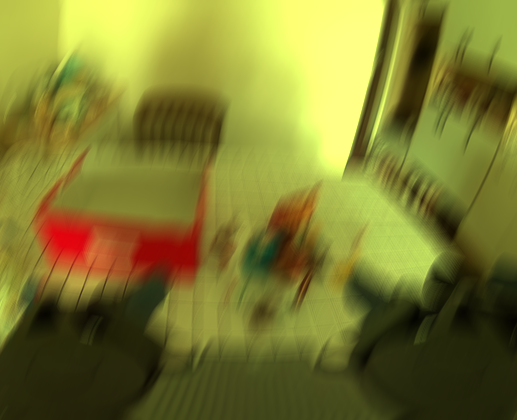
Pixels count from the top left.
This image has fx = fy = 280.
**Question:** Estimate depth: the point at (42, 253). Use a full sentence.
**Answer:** In camera coordinates, the point at (42, 253) has a depth of 38.8cm.

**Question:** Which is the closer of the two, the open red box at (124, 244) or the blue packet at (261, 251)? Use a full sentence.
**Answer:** In this photo, of the open red box at (124, 244) and the blue packet at (261, 251), the one closer to the camera is the open red box.

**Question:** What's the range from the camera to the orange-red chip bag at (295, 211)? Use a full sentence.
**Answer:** From where the picture was taken, the orange-red chip bag at (295, 211) is about 50.5cm away.

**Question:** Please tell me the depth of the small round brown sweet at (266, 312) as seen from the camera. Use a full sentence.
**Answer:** Measured from the camera, the small round brown sweet at (266, 312) is 36.2cm away.

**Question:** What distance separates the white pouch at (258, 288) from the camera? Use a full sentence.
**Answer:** From the viewpoint of this photo, the white pouch at (258, 288) is 38.8cm away.

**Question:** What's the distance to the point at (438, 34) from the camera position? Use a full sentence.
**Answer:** The camera sees the point at (438, 34) at a depth of 206.4cm.

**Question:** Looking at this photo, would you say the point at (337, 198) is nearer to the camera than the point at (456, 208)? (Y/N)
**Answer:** Y

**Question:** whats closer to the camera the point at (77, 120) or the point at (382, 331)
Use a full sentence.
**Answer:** In this photo, of the point at (77, 120) and the point at (382, 331), the one closer to the camera is the point at (382, 331).

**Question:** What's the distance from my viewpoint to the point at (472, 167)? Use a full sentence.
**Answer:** The range from the camera to the point at (472, 167) is 172.8cm.

